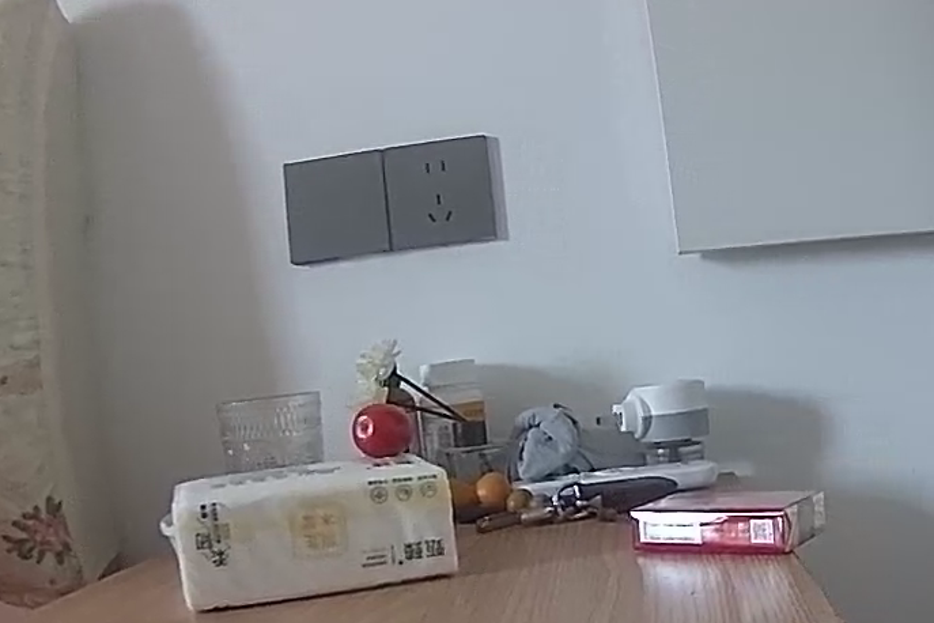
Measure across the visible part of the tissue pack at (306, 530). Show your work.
Real size ~ 13.8 cm
Edges: (173, 549), (454, 511)
Apparent size = sqrt((454 - 173)**2 + (549 - 511)**2) = 284 px
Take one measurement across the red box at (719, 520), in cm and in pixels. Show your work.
Real size ~ 9.9 cm
Edges: (630, 520), (825, 520)
Apparent size = 825 - 630 = 195 px
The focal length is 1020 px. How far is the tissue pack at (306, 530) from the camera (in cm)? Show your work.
Distance = focal length * real size / apparent size = 1020 * 13.8 / 284 = 49.6 cm
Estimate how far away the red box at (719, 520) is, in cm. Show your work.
Distance = focal length * real size / apparent size = 1020 * 9.9 / 195 = 51.8 cm
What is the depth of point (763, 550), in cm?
47.3
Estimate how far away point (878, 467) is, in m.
0.798
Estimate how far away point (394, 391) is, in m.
0.761
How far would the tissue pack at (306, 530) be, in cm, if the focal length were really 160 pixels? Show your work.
Distance = focal length * real size / apparent size = 160 * 13.8 / 284 = 7.8 cm
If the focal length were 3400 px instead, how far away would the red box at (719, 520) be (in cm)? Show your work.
Distance = focal length * real size / apparent size = 3400 * 9.9 / 195 = 172.6 cm
